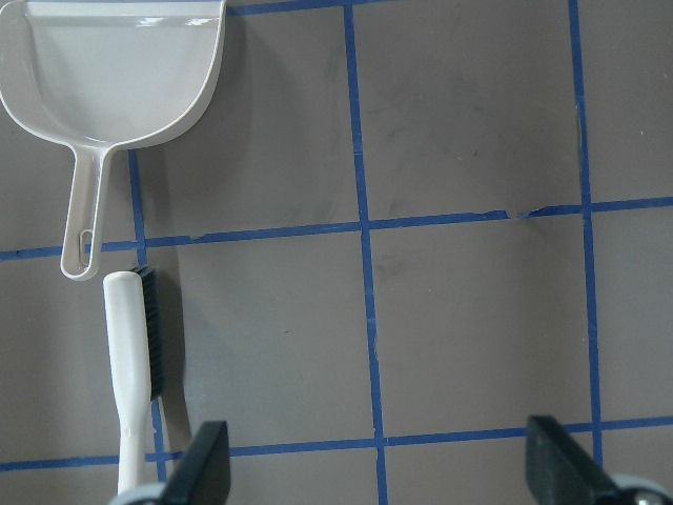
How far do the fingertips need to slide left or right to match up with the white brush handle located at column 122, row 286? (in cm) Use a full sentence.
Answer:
The sideways correction needed to align the end effector with the white brush handle located at column 122, row 286 is 22.5 centimeters left.
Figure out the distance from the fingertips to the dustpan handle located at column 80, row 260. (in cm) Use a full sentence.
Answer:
The straight-line distance between the gripper tips and the dustpan handle located at column 80, row 260 is 39.9 centimeters.
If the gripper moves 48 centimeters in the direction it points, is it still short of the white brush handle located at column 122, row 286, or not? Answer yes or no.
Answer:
No
